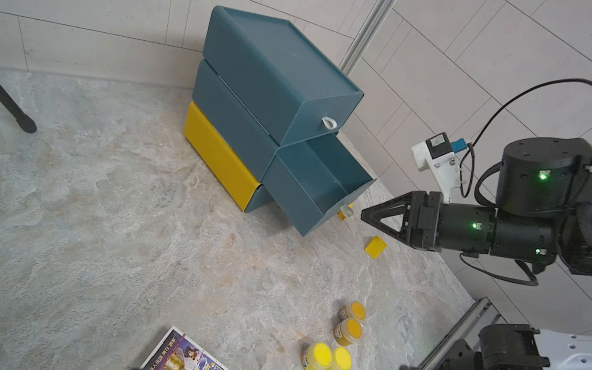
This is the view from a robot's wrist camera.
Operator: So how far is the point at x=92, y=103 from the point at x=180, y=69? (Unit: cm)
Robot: 19.7 centimetres
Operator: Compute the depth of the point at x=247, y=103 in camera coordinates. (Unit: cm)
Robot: 41.4 centimetres
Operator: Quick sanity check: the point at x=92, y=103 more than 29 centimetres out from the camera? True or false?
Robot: true
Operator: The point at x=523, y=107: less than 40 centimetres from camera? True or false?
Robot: false
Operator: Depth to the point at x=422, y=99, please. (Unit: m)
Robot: 0.773 metres
